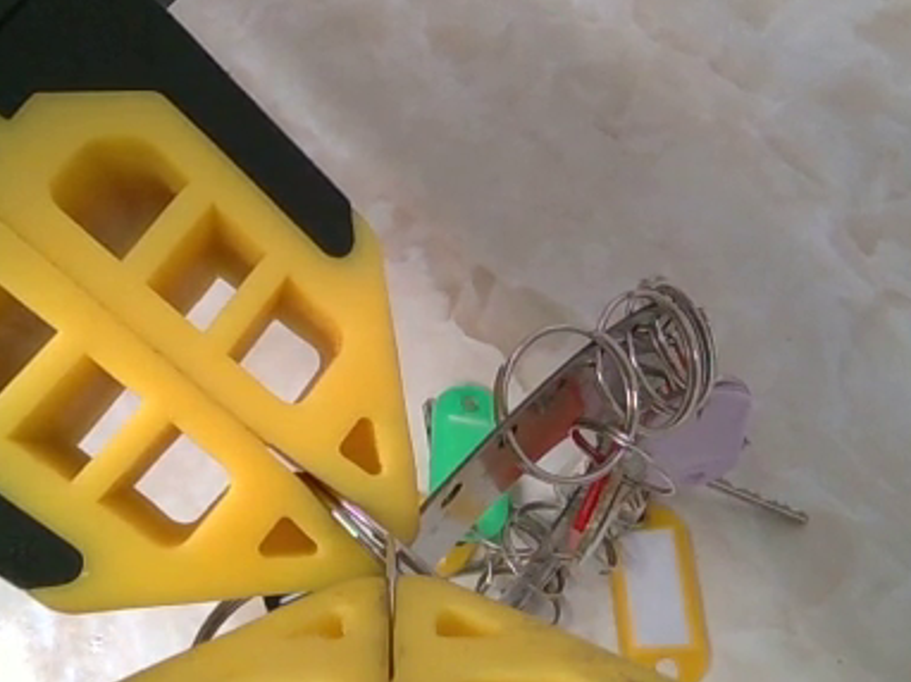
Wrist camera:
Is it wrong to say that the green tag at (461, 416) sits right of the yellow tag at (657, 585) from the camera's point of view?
yes
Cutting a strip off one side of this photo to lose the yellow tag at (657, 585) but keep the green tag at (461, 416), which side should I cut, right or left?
right
